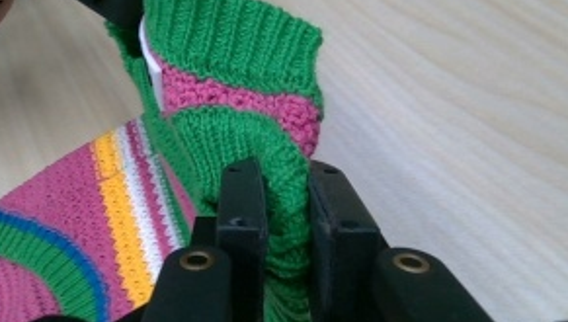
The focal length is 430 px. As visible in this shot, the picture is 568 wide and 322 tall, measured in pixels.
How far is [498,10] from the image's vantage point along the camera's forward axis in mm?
237

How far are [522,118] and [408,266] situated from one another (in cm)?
16.6

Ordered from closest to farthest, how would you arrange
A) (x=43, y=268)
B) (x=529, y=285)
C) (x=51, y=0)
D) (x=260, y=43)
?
(x=260, y=43) < (x=529, y=285) < (x=43, y=268) < (x=51, y=0)

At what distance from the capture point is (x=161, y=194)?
209 mm

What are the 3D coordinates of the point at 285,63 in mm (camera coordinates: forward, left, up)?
(126, 0, 29)

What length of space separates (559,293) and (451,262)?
0.04 metres

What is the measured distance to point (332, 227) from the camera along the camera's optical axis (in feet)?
0.24

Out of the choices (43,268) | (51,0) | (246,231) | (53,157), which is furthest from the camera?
(51,0)

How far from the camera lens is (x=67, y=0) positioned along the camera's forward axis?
0.30 metres

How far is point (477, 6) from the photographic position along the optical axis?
0.24 metres

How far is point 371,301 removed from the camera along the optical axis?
0.242 feet

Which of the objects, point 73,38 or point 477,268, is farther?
point 73,38

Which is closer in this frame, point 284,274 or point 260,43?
point 284,274

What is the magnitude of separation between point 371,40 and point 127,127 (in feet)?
0.47

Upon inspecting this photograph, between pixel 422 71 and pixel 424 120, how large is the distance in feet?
0.10

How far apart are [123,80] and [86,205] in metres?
0.09

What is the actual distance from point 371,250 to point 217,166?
0.173 ft

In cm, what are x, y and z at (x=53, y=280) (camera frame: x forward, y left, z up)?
(19.3, 11.1, -5.8)

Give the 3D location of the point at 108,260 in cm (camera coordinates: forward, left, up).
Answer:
(19.5, 8.4, -4.8)

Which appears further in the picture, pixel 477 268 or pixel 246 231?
pixel 477 268

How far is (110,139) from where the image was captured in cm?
22.8

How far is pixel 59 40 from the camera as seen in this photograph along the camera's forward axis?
0.29 meters

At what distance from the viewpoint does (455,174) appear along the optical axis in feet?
0.65
